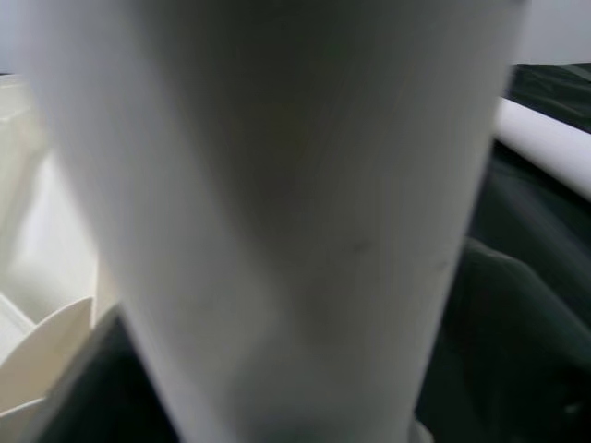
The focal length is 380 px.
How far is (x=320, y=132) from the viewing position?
0.069 meters

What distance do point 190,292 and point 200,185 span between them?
2.0 centimetres

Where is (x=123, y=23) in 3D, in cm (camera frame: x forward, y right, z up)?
(9.0, -4.2, 4.7)

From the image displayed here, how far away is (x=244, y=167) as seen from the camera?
66mm

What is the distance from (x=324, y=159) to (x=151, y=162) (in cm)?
4.7

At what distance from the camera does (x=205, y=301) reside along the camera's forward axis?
0.068m

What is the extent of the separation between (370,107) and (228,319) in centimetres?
5.0

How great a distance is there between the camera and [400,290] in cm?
7.2

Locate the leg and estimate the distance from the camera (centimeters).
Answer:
(276, 212), 6.7 centimeters

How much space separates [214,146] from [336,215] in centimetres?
2.5

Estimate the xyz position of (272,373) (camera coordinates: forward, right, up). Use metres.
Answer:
(0.071, -0.004, -0.030)

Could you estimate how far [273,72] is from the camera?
0.215 ft

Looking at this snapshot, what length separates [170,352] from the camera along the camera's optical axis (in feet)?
0.234

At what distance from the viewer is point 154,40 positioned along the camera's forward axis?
81 millimetres

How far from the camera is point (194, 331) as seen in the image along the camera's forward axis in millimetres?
70
